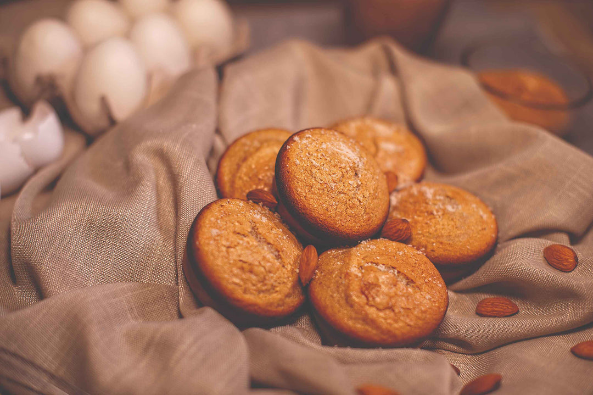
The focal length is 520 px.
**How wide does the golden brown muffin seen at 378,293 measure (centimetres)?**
6.7 cm

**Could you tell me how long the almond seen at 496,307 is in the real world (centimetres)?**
2.2 cm

